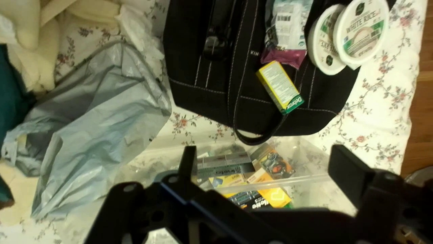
Does the yellow-green box near 279,88 measure wider than 4 inches across?
Answer:
no
How far is the yellow-green box near 279,88 from me, looking through this camera (inches)? Roughly is fine.
Answer:
Roughly 19 inches from the viewpoint.
Depth of the silver pouch near 291,25 from the viewer (inches)? Roughly is fine.
Answer:
I'd estimate 18 inches.
wondering how long the yellow-green box near 279,88 is
Use inches. Roughly is fine.
Answer:
Roughly 4 inches at its longest.
